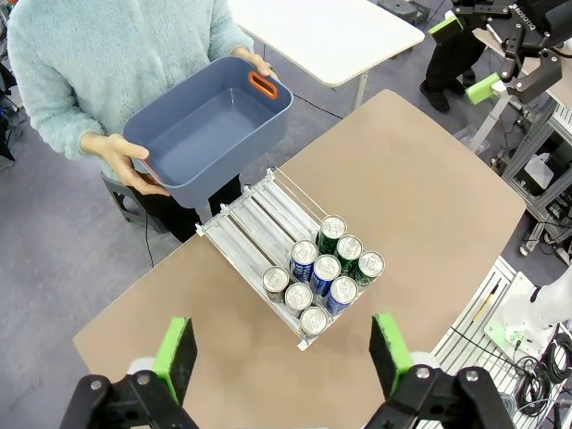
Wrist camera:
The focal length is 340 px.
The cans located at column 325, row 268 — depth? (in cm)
61.7
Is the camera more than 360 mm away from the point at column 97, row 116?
yes
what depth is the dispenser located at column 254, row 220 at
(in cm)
80.8
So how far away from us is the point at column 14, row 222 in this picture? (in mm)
1725
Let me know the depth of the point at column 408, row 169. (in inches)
34.7
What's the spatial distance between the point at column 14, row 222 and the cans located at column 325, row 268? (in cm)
221.6
